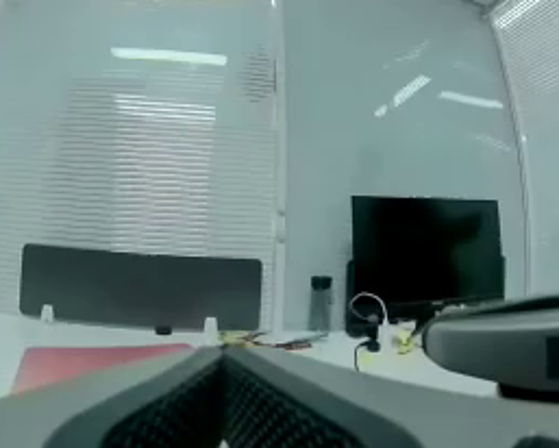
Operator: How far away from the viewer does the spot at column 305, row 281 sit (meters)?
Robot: I'd say 1.177 meters.
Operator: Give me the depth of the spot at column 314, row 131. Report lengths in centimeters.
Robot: Approximately 122.9 centimeters.
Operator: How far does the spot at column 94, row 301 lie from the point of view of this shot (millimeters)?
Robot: Somewhere near 945 millimeters.
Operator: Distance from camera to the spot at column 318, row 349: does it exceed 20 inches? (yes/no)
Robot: Yes.
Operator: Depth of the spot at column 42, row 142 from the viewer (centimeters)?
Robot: Roughly 95.4 centimeters from the viewpoint.
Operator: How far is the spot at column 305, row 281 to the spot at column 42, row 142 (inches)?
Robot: They're about 42.3 inches apart.
